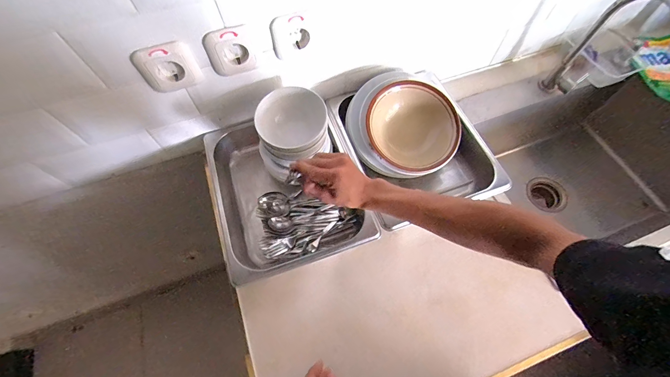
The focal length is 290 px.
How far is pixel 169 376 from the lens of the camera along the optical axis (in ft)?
4.599

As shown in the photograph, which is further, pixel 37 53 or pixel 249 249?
pixel 249 249

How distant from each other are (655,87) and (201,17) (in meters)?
1.092

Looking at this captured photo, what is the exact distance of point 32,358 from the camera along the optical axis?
1.305m

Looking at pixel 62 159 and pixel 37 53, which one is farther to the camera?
pixel 62 159

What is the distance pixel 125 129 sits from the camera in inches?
21.34

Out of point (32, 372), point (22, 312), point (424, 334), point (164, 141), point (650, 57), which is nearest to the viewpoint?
point (424, 334)

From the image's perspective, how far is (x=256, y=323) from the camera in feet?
1.655

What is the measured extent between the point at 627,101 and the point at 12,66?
1.277 meters

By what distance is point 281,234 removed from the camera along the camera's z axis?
56.7 cm

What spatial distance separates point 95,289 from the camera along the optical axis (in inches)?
47.54

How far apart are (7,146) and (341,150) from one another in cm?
56.5

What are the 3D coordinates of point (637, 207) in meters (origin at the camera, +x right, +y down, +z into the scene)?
(0.957, 0.061, 0.927)

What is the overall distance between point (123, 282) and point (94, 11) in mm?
1225

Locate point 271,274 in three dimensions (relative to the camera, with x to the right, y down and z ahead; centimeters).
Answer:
(-10.7, 14.3, 49.0)

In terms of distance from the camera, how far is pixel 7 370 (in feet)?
3.962

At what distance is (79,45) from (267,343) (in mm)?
519

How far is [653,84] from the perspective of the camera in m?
0.774

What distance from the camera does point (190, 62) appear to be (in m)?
0.467

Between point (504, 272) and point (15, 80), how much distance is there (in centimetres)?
81.1

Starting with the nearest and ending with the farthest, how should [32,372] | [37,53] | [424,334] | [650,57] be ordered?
[37,53] → [424,334] → [650,57] → [32,372]

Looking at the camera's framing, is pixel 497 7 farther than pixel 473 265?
Yes

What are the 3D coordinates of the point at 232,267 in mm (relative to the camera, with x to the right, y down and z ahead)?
(-170, 130, 486)
